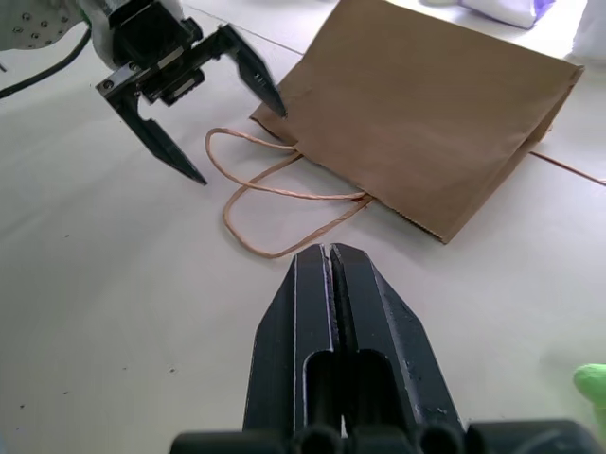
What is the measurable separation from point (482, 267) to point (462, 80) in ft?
0.451

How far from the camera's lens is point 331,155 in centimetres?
29.4

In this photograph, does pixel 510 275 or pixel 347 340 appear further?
pixel 510 275

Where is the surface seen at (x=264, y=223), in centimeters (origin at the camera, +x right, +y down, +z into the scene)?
(-2.5, -0.3, 27.0)

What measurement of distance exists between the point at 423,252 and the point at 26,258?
0.906 feet

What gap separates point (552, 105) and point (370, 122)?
0.400 ft

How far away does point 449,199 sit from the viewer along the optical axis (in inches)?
9.79

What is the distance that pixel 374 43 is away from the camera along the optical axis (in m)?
0.306

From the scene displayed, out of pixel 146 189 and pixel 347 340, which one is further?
pixel 146 189

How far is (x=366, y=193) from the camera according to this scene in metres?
0.277

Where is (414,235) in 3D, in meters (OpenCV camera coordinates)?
(0.079, 0.006, 0.254)

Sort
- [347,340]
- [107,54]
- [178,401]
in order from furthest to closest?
[107,54] > [178,401] > [347,340]

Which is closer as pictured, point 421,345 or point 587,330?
point 421,345

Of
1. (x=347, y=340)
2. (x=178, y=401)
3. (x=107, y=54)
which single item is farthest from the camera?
(x=107, y=54)

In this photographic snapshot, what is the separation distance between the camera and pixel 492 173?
0.806 feet

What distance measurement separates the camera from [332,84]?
12.39 inches

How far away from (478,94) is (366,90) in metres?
0.083

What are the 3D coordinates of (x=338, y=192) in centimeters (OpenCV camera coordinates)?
(3.0, -2.7, 28.4)

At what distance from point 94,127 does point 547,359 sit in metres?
0.405

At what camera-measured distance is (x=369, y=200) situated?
27.5 centimetres

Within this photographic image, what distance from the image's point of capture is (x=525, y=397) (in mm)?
190

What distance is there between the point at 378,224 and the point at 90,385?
7.94 inches

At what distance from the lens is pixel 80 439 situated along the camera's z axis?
18.8 cm
